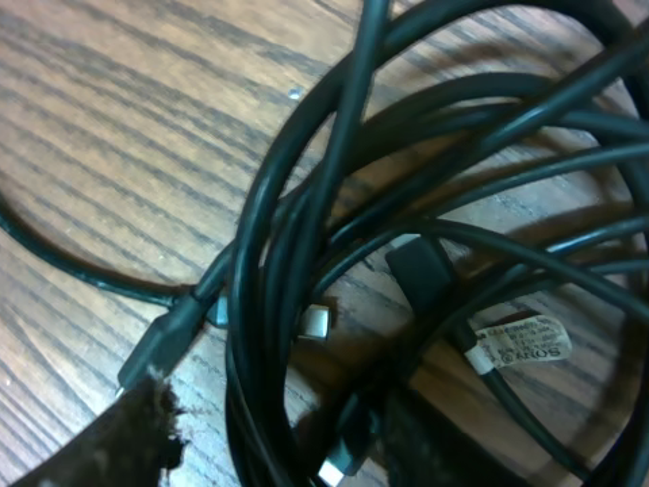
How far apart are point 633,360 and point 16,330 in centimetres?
16.4

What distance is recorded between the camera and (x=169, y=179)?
4.56 inches

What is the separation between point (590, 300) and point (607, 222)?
0.02 metres

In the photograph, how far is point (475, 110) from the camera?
0.10 m

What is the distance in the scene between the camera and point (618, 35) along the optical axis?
9.4 centimetres

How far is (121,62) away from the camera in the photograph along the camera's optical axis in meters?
0.12

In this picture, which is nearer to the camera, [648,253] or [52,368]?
[648,253]

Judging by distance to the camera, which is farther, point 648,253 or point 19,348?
point 19,348

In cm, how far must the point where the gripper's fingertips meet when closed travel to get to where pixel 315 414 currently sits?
2.3

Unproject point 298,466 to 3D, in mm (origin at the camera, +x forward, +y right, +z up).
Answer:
(87, -5, -44)

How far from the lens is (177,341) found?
0.11 m

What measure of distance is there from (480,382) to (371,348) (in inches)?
1.05

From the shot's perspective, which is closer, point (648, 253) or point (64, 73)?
point (648, 253)

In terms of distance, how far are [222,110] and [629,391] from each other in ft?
0.38

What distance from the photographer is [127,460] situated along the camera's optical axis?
0.07 meters

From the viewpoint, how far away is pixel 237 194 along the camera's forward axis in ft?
0.37

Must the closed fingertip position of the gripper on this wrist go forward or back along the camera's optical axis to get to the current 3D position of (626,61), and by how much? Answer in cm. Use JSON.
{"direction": "back", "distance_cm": 2.2}

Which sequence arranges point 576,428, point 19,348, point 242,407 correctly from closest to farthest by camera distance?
point 242,407, point 576,428, point 19,348

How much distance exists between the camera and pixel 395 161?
107 millimetres

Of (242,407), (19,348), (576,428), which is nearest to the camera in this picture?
(242,407)

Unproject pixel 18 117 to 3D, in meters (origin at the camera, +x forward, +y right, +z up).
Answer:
(0.121, -0.091, 0.038)

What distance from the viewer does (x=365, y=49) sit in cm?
6.2

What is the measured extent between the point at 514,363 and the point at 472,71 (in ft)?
0.22

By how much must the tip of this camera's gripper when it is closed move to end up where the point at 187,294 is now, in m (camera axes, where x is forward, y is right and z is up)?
(0.019, -0.027, 0.021)

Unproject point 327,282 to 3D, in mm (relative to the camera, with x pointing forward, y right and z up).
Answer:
(103, 1, -9)

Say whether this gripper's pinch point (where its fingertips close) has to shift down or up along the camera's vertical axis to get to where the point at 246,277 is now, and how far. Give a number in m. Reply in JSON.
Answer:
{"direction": "up", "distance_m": 0.028}
